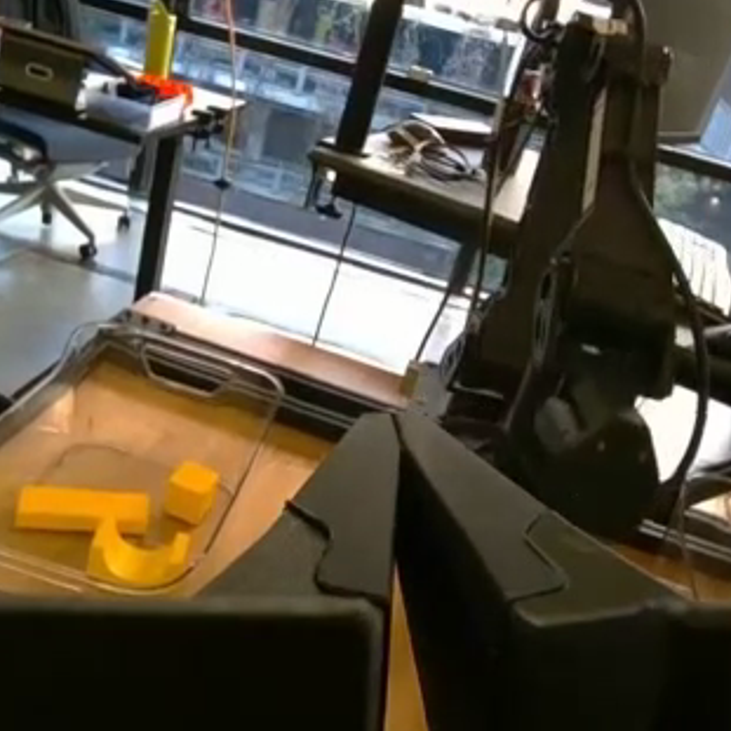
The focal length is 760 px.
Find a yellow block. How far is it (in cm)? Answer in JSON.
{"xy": [57, 508], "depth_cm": 55.4}
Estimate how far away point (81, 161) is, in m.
3.008
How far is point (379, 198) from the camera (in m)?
1.166
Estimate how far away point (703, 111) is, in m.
1.239
